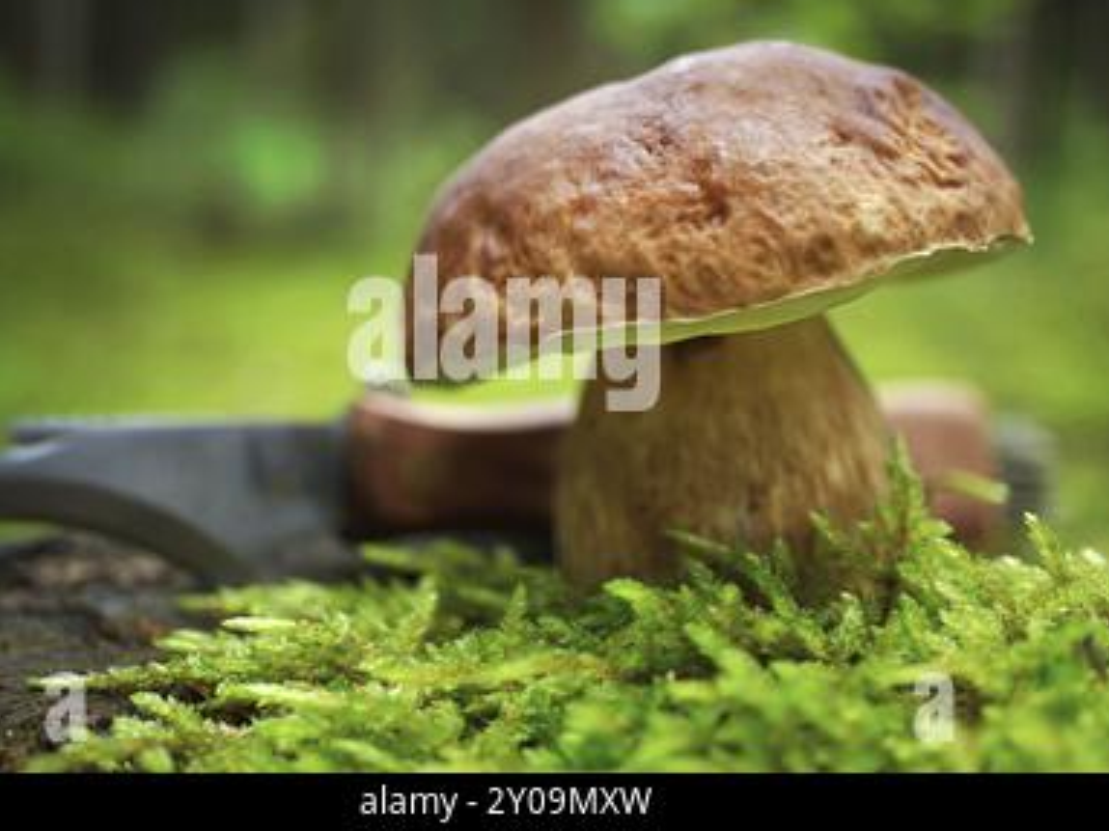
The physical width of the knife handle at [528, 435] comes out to 0.9 in.
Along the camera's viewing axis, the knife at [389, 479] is 12.9 in out.
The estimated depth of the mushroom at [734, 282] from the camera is 8.8 in.
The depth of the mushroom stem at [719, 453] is 10.2 in.
